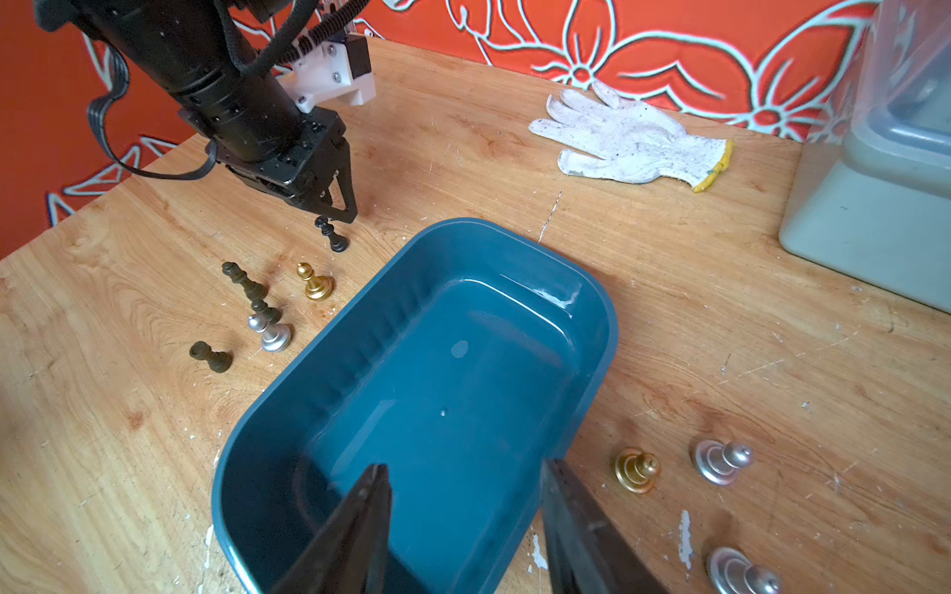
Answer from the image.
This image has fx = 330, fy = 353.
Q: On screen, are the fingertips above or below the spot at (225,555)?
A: above
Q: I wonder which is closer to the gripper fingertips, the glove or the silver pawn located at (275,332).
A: the silver pawn
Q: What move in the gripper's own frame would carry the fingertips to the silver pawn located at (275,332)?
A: left 17.4 cm, down 7.9 cm, forward 18.9 cm
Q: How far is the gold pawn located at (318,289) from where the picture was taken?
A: 32.5 cm
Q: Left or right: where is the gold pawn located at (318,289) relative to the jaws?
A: left
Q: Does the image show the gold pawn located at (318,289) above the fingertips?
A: yes
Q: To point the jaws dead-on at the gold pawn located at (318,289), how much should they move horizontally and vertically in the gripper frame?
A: left 14.6 cm, down 5.8 cm
